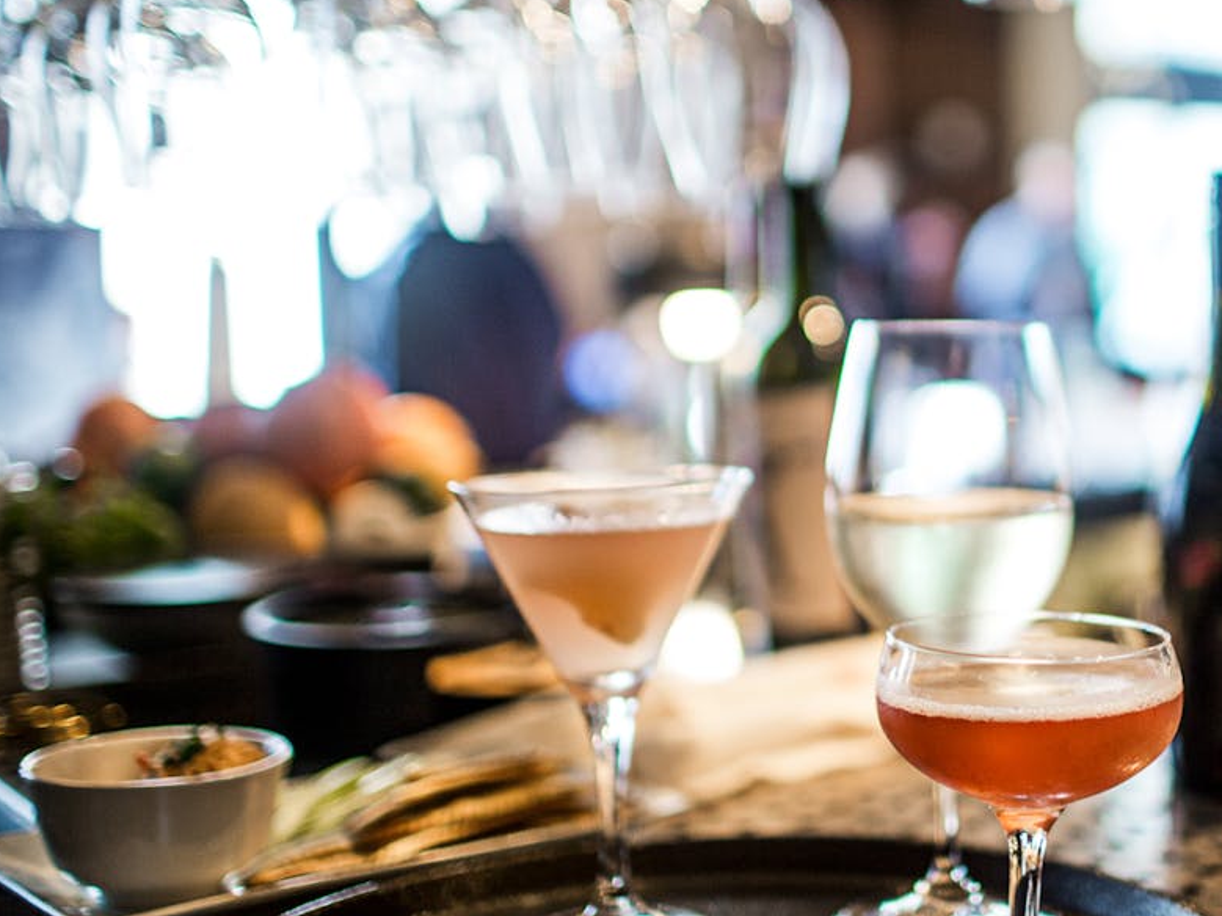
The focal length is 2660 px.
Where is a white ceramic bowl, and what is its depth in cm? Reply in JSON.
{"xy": [151, 813], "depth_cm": 100.8}
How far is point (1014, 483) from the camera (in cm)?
111.8
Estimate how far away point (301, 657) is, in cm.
123.4
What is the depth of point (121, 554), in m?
1.472
